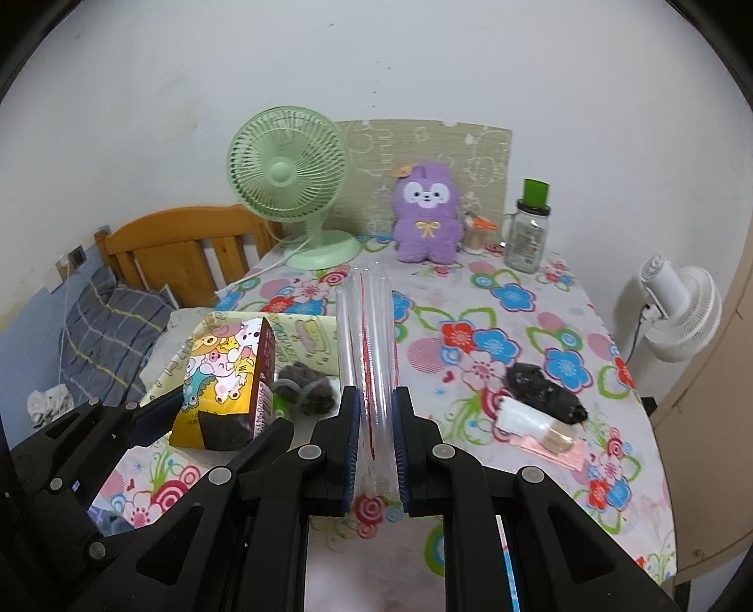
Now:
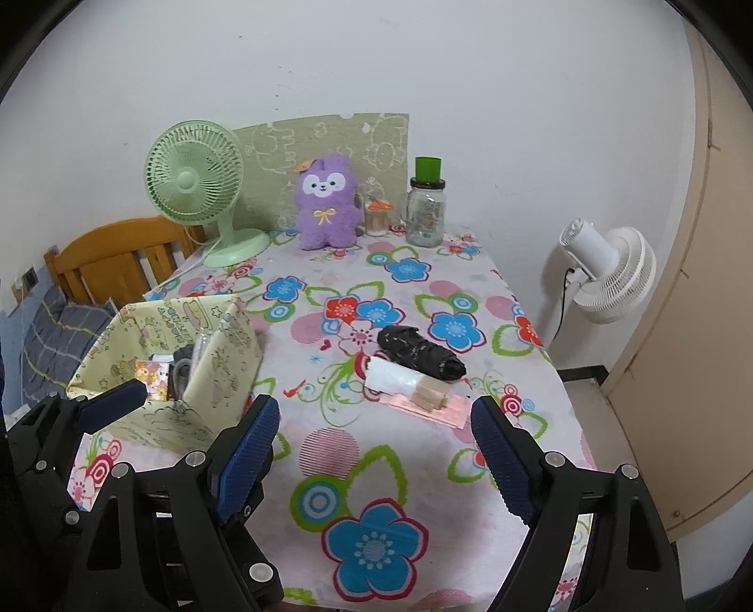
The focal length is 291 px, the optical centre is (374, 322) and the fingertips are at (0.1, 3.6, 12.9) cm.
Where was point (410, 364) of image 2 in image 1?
[537, 405]
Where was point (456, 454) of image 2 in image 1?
[574, 495]
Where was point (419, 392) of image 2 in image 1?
[550, 436]
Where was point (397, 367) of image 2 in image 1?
[527, 408]
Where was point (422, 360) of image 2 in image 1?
[550, 403]
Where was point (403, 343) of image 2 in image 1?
[533, 384]
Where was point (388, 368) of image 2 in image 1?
[519, 409]
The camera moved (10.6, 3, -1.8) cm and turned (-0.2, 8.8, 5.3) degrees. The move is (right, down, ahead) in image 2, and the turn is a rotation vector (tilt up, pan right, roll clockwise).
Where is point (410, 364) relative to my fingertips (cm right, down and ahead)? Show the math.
Match in image 1: (537, 405)
Lens distortion: too large to triangulate
Estimated depth ≈ 32.3 cm
Right of the camera = (x − centre x) × depth / focal length = (410 − 374) × 32.3 / 291 = 4.0 cm
Down from the camera = (y − centre y) × depth / focal length = (364 − 322) × 32.3 / 291 = 4.7 cm
Offset = (right, down, depth) − fingertips = (4.0, 4.7, 32.3) − (0.1, 3.6, 12.9) = (3.9, 1.1, 19.4) cm
Would the fingertips close on that exact spot? no
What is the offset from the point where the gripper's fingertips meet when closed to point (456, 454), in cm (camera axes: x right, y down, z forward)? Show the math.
Match in image 1: (574, 495)
Lens distortion: too large to triangulate
Estimated depth ≈ 24.9 cm
Right of the camera ≈ 7.8 cm
Down from the camera ≈ 12.6 cm
Offset = (right, down, depth) − fingertips = (7.8, 12.6, 24.9) − (0.1, 3.6, 12.9) = (7.7, 9.0, 12.0) cm
Would the fingertips close on that exact spot? no
